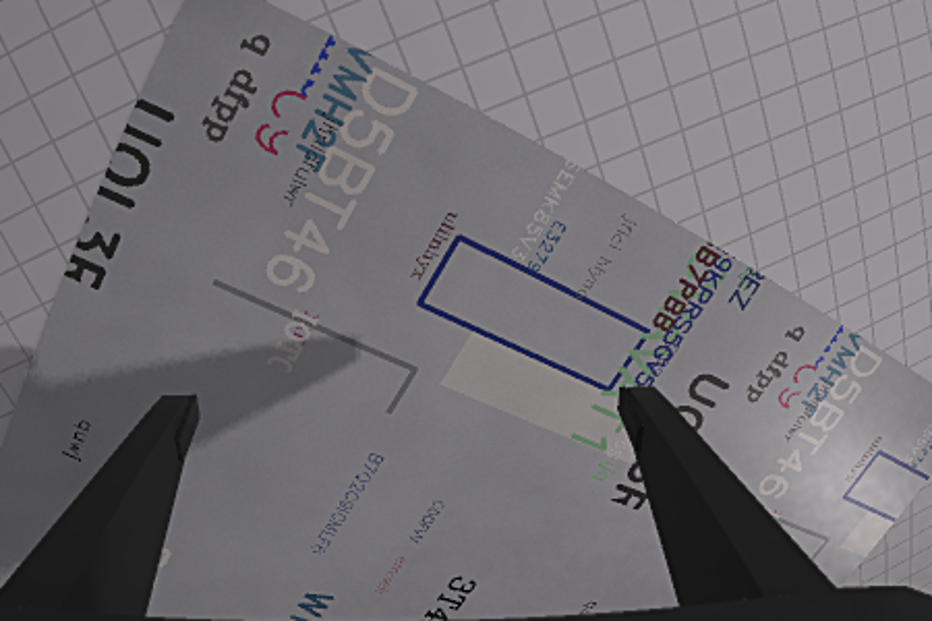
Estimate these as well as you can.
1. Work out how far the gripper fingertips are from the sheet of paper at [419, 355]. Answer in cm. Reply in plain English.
Straight-line range from the fingertips to the sheet of paper at [419, 355]: 6.6 cm.
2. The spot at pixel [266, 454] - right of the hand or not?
No.
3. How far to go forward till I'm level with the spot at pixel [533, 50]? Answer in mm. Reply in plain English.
Moving straight along its axis, the tool tip reaches the level of the spot at pixel [533, 50] after 65 mm.
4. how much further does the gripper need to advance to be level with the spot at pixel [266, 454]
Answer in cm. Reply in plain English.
The remaining forward travel before the fingers are even with the spot at pixel [266, 454] is 5.7 cm.
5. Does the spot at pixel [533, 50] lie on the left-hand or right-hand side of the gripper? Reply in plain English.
Relative to the end effector, the spot at pixel [533, 50] falls on the right.
